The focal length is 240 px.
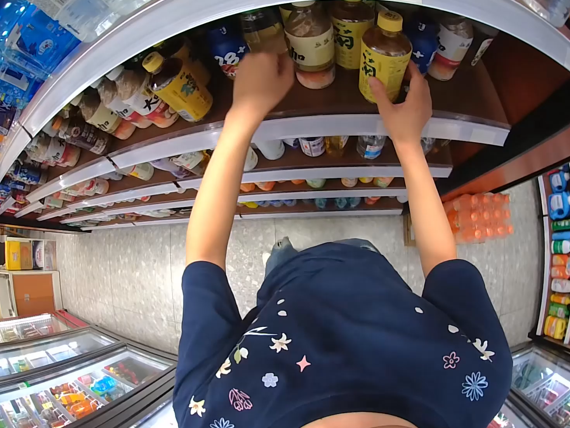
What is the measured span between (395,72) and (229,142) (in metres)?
0.24

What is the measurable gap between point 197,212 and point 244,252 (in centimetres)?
129.5

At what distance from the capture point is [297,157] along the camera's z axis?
27.18 inches

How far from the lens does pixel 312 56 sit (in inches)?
11.10

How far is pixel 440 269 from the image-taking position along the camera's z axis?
1.045 ft

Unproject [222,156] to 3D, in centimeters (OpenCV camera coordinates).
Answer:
(-7.9, -7.3, 28.9)

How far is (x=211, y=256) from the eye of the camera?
1.040ft

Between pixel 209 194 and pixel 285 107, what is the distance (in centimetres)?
19.6

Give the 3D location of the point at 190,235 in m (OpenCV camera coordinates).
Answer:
(-0.131, 0.029, 0.313)

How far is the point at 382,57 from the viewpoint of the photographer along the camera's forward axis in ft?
0.75

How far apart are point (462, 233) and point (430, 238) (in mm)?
579

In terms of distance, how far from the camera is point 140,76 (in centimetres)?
29.5

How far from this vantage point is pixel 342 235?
1.47m

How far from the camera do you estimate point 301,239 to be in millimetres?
1480

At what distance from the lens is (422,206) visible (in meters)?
0.33

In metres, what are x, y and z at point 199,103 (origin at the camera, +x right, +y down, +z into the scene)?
(-0.144, -0.189, 0.357)

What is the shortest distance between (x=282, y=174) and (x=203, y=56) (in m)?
0.61
